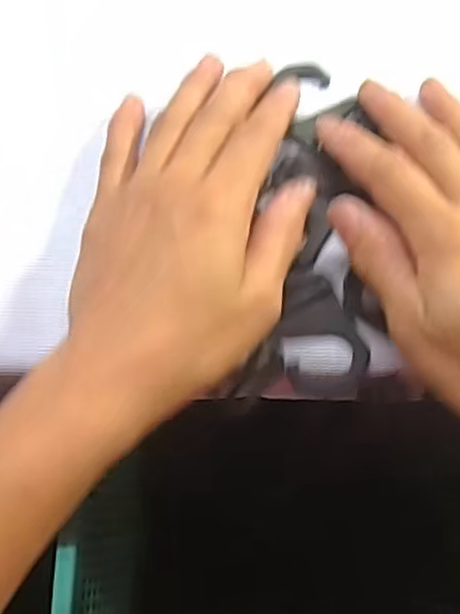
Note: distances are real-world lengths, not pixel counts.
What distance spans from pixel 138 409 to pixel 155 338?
0.024m

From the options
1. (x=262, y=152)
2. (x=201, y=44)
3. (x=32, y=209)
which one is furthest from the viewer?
(x=201, y=44)

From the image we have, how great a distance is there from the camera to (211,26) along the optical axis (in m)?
0.349

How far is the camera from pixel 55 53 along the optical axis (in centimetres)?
33.4

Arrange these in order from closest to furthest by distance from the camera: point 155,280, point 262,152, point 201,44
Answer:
point 155,280, point 262,152, point 201,44

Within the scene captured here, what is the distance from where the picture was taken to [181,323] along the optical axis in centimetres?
22.9

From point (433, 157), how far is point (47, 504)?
188mm

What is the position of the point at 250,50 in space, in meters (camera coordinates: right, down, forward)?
(0.011, -0.132, 0.354)

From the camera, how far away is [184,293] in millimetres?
230

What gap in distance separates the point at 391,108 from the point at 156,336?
137mm

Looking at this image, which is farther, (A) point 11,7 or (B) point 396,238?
(A) point 11,7

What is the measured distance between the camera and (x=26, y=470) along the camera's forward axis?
218 mm

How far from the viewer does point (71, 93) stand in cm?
33.4

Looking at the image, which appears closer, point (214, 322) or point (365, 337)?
point (214, 322)

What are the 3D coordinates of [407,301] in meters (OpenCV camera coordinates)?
(0.064, -0.002, 0.243)

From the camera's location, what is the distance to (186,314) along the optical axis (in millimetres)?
229

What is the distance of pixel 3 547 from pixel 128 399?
62mm

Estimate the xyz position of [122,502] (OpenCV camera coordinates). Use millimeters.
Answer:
(-71, 130, 450)

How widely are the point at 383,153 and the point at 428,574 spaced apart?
0.301 m

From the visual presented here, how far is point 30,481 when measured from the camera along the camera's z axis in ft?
0.715

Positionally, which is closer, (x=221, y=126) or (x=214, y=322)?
(x=214, y=322)

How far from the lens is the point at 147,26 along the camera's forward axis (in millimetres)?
343

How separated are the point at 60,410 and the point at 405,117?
172mm
